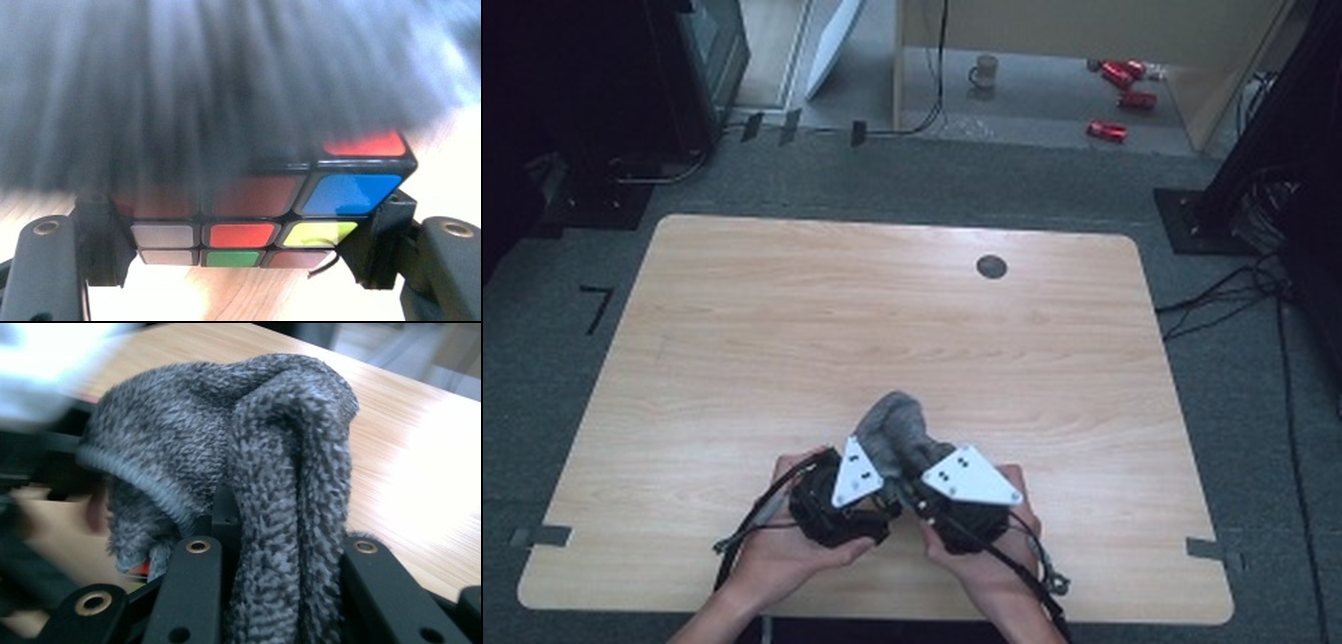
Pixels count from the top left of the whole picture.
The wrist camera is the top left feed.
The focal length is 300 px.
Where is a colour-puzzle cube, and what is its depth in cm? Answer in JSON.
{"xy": [251, 233], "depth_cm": 8.5}
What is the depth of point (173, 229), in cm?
8.4
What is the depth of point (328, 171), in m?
0.065
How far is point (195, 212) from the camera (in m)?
0.079
